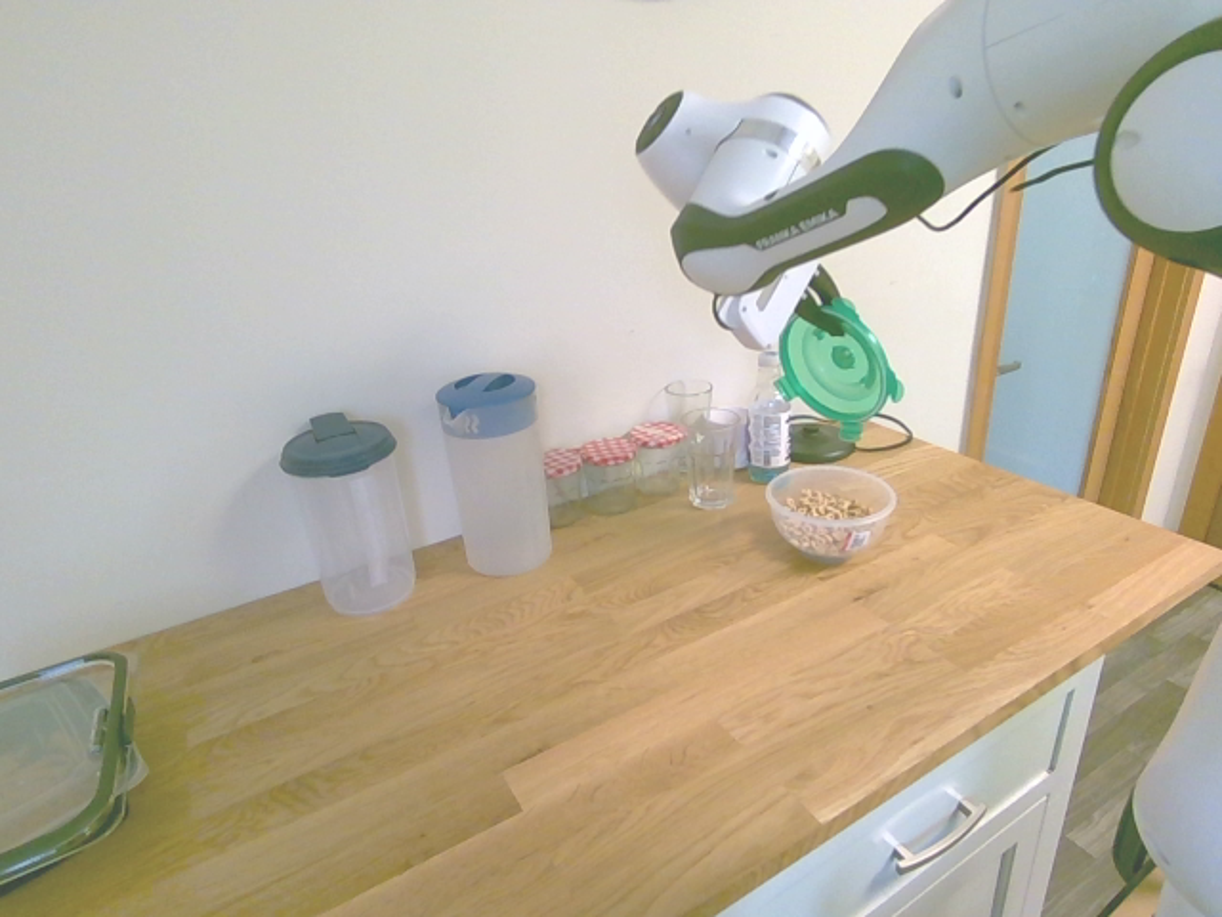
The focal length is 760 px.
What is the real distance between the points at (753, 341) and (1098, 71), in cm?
44.6
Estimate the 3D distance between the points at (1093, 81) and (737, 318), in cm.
42.4
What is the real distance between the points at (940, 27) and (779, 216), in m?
0.152
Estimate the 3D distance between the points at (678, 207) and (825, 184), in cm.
24.4
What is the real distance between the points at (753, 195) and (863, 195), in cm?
13.6
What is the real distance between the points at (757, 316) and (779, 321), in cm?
3.4
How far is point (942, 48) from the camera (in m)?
0.451
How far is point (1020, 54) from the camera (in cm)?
41.1
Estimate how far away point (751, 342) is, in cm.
82.6
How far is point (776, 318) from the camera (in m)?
0.825
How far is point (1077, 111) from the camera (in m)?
0.415
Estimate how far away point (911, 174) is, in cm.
48.5
